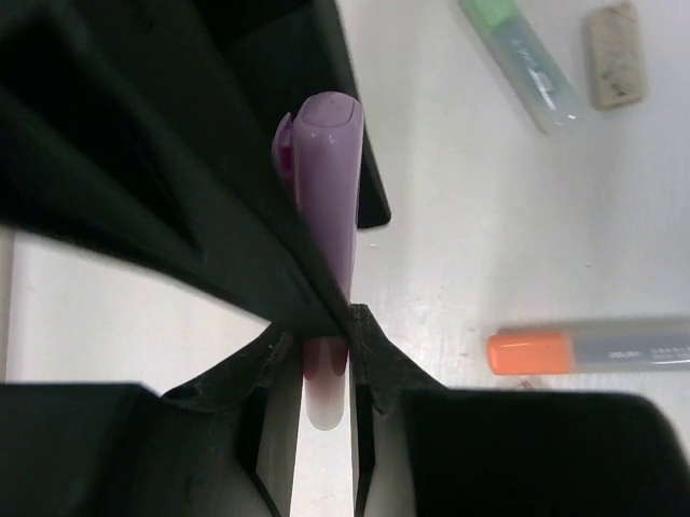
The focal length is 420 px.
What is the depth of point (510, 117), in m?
0.257
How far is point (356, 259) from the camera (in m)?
0.303
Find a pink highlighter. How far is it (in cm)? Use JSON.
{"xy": [317, 148], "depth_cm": 8.1}
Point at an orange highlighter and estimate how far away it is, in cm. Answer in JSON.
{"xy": [662, 347], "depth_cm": 21.1}
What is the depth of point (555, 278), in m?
0.245
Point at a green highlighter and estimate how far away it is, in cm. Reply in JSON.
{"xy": [552, 101], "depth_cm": 23.7}
